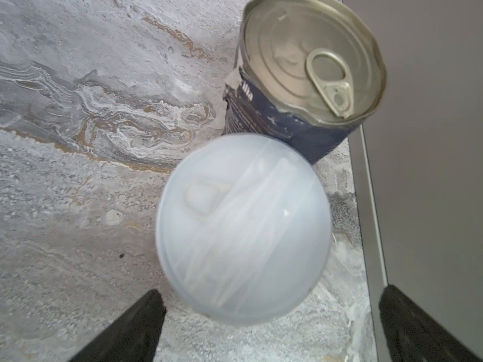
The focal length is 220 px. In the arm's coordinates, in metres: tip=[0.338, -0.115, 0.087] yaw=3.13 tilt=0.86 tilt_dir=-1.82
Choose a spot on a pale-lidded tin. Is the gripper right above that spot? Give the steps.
Pale-lidded tin: pixel (243, 229)
Where the gripper would land: (269, 302)
Offset right in the picture ≈ -0.013 m
Offset up in the picture ≈ 0.027 m
Picture right, in the arm's axes = (cos(yaw), sin(yaw)) = (cos(3.13), sin(3.13)) = (-1.000, 0.012)
Picture up, in the arm's axes = (-sin(yaw), cos(yaw)) = (-0.012, -1.000)
Move = offset right * picture right + offset up * picture up = -0.013 * (-1.000, 0.012) + 0.027 * (-0.012, -1.000) = (0.013, -0.027) m
New position = tip + move = (0.338, -0.115) + (0.013, -0.027) = (0.351, -0.142) m
Length of the move = sqrt(0.013^2 + (-0.027)^2) = 0.030 m
Lined up (within 0.02 m)? 0.030 >= 0.02, so no
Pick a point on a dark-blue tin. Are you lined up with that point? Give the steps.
Dark-blue tin: pixel (310, 55)
Where the gripper would land: (269, 302)
Offset right in the picture ≈ 0.011 m
Offset up in the picture ≈ 0.098 m
Picture right, in the arm's axes = (cos(yaw), sin(yaw)) = (cos(3.13), sin(3.13)) = (-1.000, 0.012)
Picture up, in the arm's axes = (-sin(yaw), cos(yaw)) = (-0.012, -1.000)
Move = offset right * picture right + offset up * picture up = 0.011 * (-1.000, 0.012) + 0.098 * (-0.012, -1.000) = (-0.012, -0.098) m
New position = tip + move = (0.338, -0.115) + (-0.012, -0.098) = (0.326, -0.213) m
Length of the move = sqrt((-0.012)^2 + (-0.098)^2) = 0.099 m
Lined up (within 0.02 m)? 0.099 >= 0.02, so no
